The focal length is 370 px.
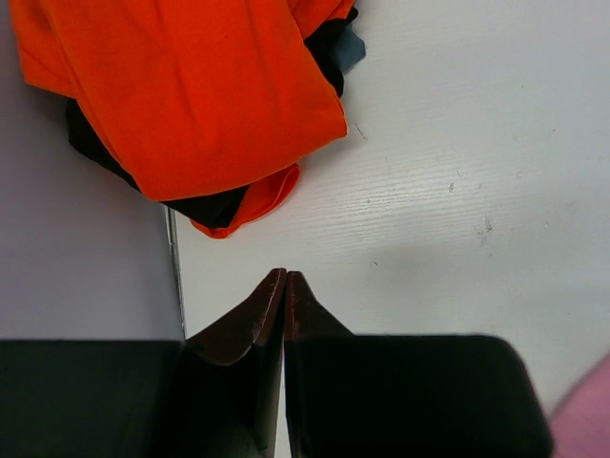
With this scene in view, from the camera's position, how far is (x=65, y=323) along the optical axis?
26.9cm

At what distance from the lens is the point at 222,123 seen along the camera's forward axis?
0.24m

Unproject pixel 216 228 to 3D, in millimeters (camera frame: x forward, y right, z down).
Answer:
(341, -78, -6)

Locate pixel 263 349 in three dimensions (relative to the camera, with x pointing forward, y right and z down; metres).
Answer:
(0.072, -0.007, 0.022)

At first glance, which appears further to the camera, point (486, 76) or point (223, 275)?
point (223, 275)

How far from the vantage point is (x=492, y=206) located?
0.30 metres

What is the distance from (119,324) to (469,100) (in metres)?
0.35

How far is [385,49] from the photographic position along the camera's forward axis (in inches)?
12.41

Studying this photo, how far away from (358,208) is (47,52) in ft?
0.81

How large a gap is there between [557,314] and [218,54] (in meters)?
0.31

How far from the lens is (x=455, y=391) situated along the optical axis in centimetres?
3.1

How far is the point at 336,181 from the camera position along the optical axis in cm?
33.0

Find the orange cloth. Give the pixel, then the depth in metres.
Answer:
[192, 87], 0.230 metres

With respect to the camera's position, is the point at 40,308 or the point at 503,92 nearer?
the point at 40,308

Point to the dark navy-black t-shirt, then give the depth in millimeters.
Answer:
(214,205), 291 millimeters

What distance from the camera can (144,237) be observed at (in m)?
0.38

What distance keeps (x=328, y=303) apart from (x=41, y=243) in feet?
0.75

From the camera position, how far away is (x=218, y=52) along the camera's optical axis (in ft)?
0.74
